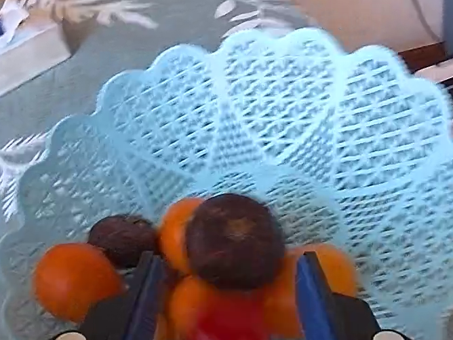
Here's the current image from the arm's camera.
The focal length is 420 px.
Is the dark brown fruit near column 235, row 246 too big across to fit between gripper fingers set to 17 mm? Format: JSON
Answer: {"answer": true}
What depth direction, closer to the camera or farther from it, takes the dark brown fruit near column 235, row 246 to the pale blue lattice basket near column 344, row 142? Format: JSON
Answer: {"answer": "farther"}
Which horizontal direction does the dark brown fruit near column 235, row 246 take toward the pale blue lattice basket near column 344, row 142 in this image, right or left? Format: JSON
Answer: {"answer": "right"}
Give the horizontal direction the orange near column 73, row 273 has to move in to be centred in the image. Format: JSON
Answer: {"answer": "right"}
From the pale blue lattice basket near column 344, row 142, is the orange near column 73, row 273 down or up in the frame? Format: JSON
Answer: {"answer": "down"}
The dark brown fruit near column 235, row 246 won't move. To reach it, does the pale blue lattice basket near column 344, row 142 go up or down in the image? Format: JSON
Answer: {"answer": "down"}
